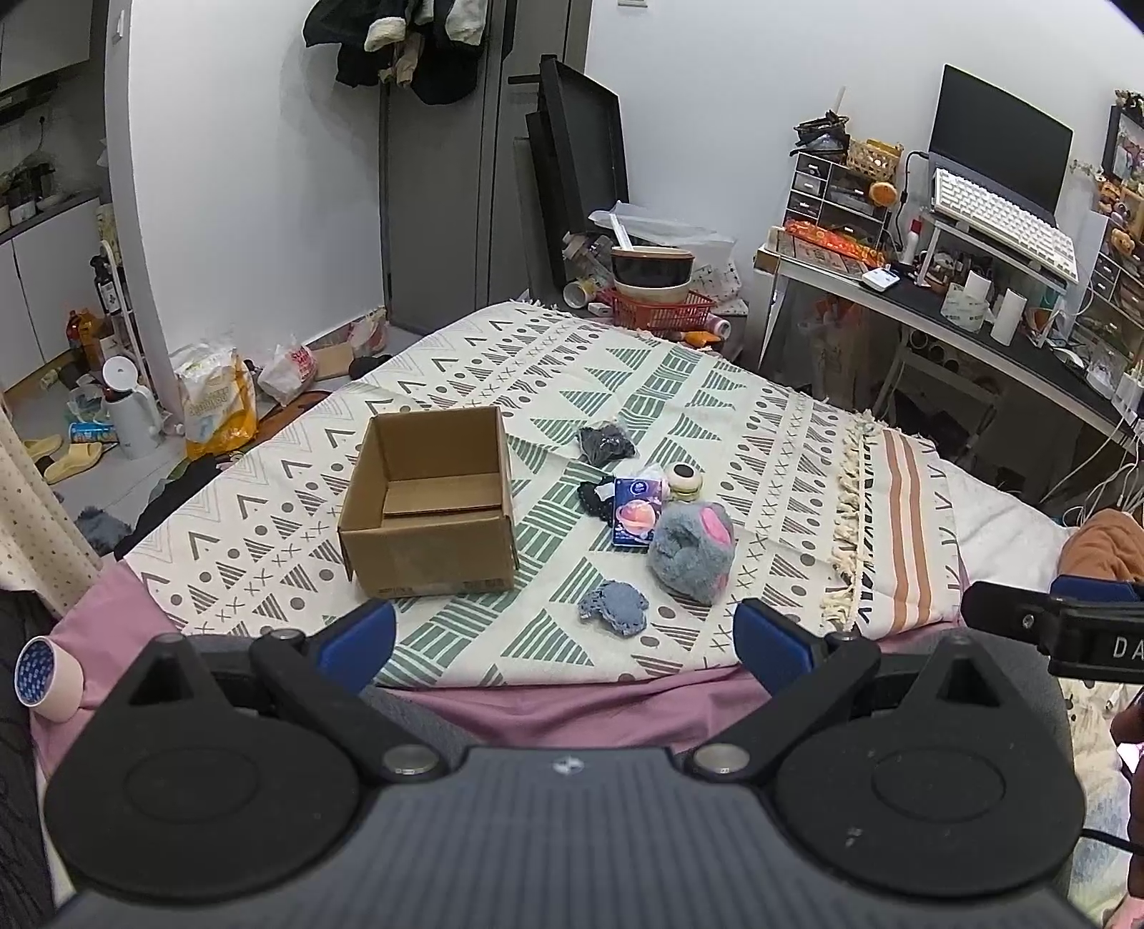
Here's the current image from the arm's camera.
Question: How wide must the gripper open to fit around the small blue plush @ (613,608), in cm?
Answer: 6.2 centimetres

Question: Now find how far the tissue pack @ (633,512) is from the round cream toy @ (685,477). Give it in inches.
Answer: 3.7 inches

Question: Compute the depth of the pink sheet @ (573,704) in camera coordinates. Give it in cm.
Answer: 40.9 centimetres

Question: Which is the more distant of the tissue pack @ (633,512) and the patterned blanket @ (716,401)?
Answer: the patterned blanket

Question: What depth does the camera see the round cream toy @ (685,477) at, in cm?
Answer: 61.3 centimetres

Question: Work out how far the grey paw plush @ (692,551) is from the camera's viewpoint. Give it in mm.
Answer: 498 millimetres

